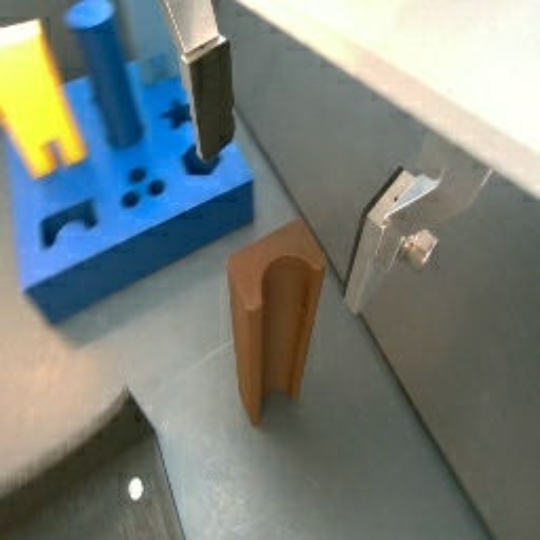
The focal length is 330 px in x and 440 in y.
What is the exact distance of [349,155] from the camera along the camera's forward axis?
1.137 ft

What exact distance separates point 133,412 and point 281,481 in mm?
123

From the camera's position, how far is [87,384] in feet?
0.98

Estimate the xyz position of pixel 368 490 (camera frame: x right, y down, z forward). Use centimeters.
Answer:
(8.4, 13.3, 26.3)

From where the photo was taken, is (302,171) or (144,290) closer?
(144,290)

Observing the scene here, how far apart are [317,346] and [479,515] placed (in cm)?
15.8

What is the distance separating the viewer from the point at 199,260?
1.185 feet

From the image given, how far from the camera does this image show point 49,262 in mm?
295

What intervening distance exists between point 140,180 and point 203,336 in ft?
0.49

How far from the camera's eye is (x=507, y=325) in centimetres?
24.6

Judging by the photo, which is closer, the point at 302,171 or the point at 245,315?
the point at 245,315

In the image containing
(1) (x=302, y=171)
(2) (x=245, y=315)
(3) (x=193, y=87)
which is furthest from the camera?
(1) (x=302, y=171)

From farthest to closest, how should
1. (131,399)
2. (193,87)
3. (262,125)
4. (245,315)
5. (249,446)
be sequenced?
(262,125), (249,446), (131,399), (245,315), (193,87)

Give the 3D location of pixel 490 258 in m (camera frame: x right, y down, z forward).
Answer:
(0.178, -0.007, 0.257)

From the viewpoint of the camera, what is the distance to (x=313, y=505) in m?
0.26

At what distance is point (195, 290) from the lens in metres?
0.34

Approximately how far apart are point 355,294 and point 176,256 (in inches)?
9.98

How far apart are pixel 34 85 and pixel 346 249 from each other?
0.32 m

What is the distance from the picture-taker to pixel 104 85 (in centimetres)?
31.8

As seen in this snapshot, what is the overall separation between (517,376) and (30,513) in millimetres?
367

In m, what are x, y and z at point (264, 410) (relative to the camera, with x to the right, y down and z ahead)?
(0.001, 0.093, 0.291)

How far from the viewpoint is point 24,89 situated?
296 millimetres

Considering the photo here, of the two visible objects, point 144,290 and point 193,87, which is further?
point 144,290
